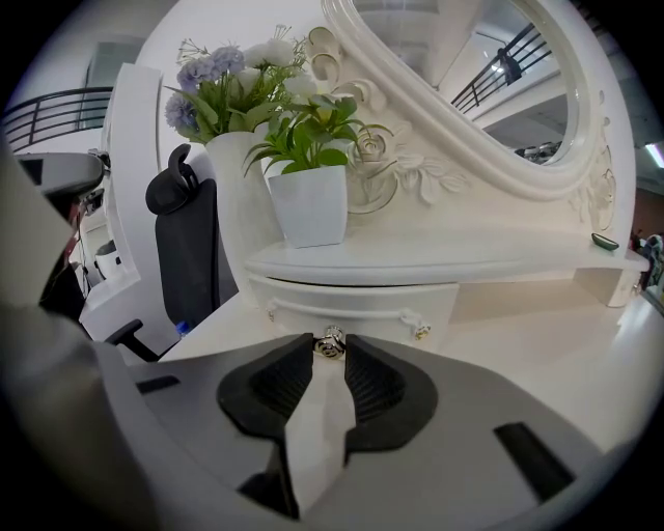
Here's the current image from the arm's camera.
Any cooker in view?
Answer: No
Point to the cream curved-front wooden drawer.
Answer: (353, 304)
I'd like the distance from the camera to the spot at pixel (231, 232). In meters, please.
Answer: 0.179 m
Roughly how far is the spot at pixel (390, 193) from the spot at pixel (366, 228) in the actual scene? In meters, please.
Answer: 0.056 m
